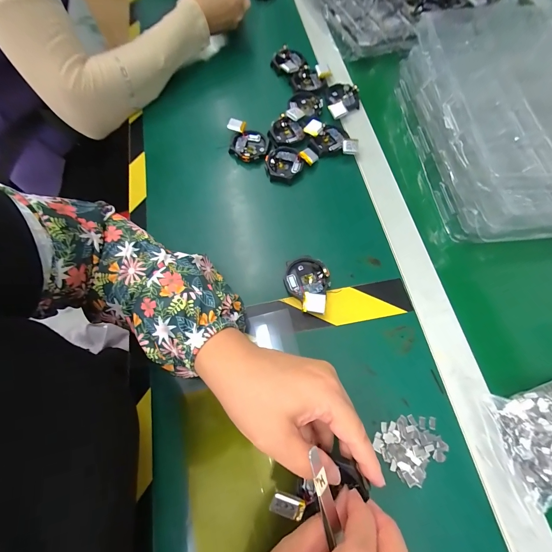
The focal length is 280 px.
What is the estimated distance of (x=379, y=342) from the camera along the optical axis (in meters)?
0.29

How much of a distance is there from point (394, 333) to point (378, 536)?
6.80 inches

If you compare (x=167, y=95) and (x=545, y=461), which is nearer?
(x=545, y=461)

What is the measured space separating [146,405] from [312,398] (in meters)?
0.18

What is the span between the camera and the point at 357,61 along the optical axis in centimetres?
47.8

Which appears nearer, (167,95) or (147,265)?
(147,265)

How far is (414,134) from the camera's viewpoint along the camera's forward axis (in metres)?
0.41

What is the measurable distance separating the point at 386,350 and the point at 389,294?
0.203ft

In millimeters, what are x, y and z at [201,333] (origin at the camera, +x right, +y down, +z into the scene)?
(-55, 42, 203)

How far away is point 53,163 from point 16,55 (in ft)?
0.83

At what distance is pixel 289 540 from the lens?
176mm

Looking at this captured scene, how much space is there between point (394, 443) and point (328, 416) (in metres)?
0.12

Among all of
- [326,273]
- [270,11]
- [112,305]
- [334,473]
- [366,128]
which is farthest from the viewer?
[270,11]

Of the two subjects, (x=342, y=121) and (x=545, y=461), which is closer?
(x=545, y=461)

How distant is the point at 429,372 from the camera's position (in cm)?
27.7

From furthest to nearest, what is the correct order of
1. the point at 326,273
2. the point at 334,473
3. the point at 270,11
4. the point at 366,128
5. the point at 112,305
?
the point at 270,11
the point at 366,128
the point at 326,273
the point at 112,305
the point at 334,473

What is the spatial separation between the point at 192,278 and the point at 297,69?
40.6 centimetres

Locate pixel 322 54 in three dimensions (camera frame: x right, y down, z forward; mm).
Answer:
(88, -413, 515)

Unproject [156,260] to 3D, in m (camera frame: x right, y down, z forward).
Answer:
(-0.104, -0.013, 0.240)

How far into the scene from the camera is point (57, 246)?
203mm

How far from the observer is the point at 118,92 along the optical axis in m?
0.39

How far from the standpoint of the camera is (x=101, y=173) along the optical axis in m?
0.56

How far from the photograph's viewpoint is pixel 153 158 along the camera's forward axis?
1.518 ft
